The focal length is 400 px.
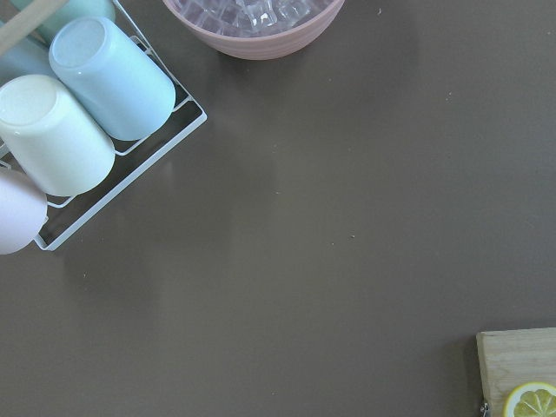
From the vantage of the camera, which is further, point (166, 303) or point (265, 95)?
point (265, 95)

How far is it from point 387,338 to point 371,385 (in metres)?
0.05

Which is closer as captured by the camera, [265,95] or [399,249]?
[399,249]

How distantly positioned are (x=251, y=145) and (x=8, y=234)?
0.782 feet

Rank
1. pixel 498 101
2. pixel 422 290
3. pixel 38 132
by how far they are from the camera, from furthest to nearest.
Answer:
pixel 498 101 → pixel 422 290 → pixel 38 132

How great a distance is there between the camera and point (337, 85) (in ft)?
1.45

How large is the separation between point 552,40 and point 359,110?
8.64 inches

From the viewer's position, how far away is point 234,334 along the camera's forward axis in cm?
40.7

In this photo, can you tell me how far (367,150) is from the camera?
0.43 metres

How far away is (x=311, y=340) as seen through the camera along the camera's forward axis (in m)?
0.40

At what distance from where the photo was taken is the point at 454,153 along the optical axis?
419 mm

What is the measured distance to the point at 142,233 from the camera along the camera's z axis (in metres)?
0.43

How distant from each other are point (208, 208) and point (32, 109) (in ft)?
0.62

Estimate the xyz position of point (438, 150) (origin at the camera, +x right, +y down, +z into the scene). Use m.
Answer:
(0.166, -0.063, 0.421)

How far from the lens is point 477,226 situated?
40.4 cm

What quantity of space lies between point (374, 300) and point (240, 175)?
190mm

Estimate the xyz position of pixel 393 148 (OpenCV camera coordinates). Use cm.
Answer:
(12.1, -6.5, 42.5)

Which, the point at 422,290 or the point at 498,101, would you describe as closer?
the point at 422,290

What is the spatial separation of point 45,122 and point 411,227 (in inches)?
13.22

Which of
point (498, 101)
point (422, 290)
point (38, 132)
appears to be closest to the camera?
point (38, 132)

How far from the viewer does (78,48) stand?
29.9 centimetres

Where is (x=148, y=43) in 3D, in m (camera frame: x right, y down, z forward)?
(-0.147, -0.190, 0.456)

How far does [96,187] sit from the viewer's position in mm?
445
